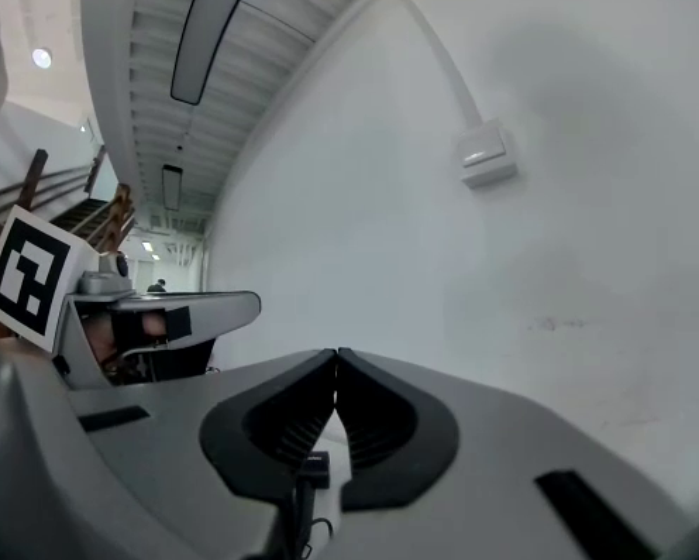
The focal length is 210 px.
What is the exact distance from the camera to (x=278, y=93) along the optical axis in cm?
111.0

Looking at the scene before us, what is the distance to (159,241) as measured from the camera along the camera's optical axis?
3471mm

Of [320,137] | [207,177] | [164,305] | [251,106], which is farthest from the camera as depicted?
[207,177]

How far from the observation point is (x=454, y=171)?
0.334 meters

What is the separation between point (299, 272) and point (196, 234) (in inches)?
163.01

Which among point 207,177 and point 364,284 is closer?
point 364,284

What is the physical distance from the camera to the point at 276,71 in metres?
0.973

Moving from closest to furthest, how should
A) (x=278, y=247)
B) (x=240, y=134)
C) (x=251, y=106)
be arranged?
(x=278, y=247) → (x=251, y=106) → (x=240, y=134)

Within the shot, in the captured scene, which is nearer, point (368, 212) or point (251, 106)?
point (368, 212)

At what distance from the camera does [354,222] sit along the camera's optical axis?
0.524 m

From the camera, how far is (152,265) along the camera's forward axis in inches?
137.96

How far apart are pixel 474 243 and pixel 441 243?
0.058 m

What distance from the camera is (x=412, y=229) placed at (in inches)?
15.91

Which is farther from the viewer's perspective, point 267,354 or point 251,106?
point 251,106

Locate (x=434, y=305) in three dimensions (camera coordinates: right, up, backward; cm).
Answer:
(15.1, -4.7, -37.0)

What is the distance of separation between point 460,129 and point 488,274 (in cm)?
27.2

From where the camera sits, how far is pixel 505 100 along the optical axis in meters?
0.245

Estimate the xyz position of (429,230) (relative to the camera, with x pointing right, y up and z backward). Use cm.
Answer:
(14.9, 8.9, -37.7)

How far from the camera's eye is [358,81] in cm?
51.3

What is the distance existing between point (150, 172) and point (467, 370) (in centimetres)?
343.6

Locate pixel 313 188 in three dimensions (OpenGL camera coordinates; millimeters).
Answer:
(-123, 311, -675)

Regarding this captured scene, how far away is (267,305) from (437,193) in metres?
0.818

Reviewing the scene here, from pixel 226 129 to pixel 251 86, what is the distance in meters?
0.563
